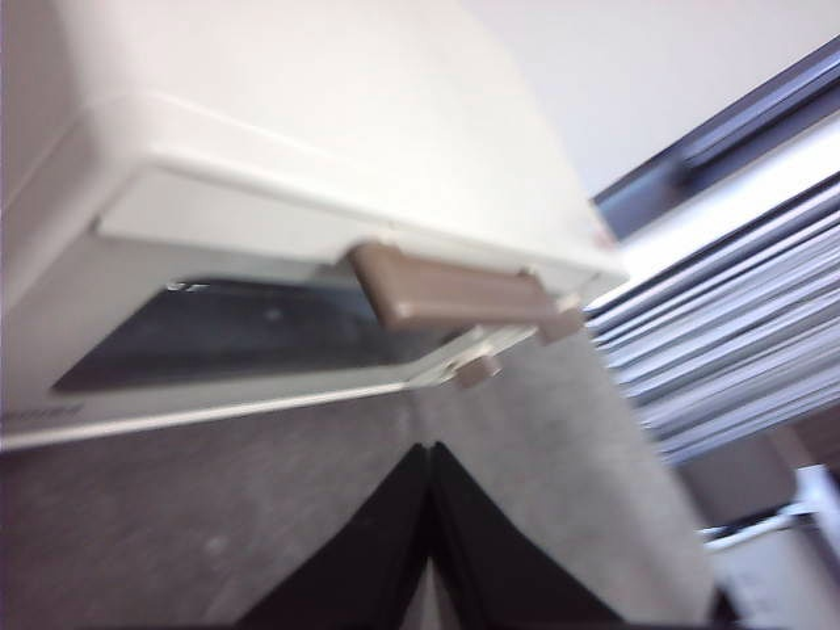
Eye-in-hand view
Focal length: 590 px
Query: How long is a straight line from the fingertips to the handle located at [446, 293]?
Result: It's 0.089 meters.
